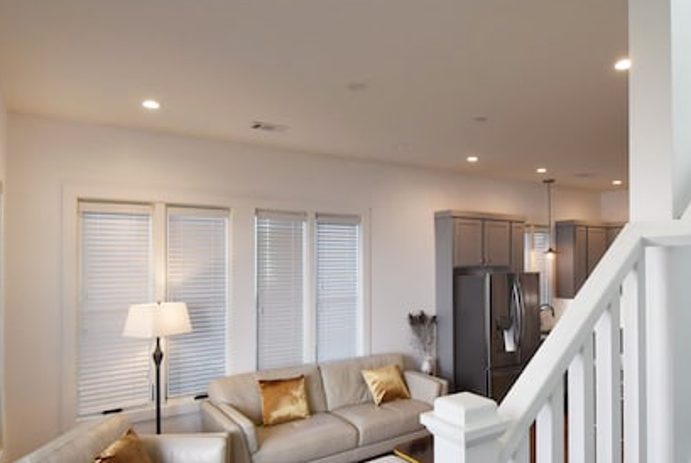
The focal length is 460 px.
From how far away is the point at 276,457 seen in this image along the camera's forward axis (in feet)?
11.1

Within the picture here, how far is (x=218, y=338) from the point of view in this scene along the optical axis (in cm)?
428

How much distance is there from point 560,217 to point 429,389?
3.53 m

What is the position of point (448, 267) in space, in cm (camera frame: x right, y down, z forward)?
(119, 42, 517)

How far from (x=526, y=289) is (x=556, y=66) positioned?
311 cm

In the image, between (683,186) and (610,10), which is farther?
(610,10)

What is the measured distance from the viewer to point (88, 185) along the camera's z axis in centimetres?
388

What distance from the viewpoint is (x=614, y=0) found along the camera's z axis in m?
1.90

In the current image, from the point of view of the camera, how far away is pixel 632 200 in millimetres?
1222

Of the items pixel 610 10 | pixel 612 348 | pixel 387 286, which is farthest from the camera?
pixel 387 286

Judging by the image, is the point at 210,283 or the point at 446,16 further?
the point at 210,283

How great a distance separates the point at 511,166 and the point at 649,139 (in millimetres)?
4150

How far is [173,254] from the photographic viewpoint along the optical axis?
4.14 metres

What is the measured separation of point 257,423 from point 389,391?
1246mm

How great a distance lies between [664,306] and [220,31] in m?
2.18

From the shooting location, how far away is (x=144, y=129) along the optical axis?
13.3 feet

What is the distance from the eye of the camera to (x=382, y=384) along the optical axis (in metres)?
4.38

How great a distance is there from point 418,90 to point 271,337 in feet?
8.85

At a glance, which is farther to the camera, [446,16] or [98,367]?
[98,367]

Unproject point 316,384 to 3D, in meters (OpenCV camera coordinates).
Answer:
(-0.25, 1.44, 4.31)

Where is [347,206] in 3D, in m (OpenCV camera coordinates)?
(0.04, -0.24, 4.91)

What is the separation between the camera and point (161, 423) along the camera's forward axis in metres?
3.93

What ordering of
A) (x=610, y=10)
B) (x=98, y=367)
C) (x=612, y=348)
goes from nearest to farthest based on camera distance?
1. (x=612, y=348)
2. (x=610, y=10)
3. (x=98, y=367)
